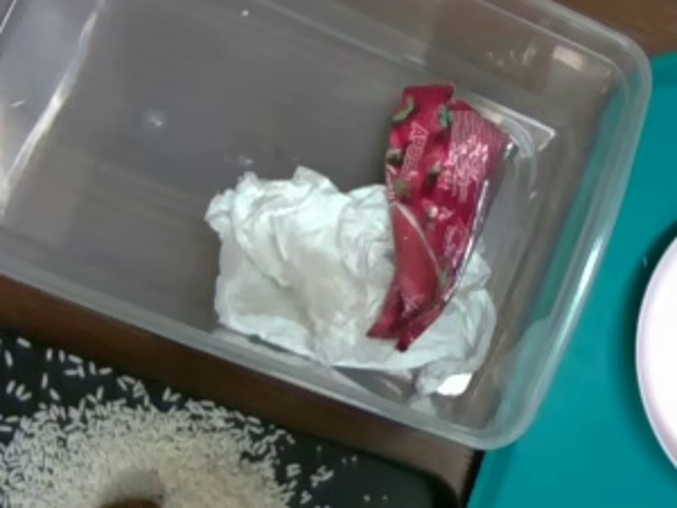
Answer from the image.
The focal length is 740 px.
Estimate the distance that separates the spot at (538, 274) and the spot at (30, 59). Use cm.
28.1
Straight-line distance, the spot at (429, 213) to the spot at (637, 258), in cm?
12.8
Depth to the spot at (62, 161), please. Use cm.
40.8
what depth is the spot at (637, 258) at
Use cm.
38.7
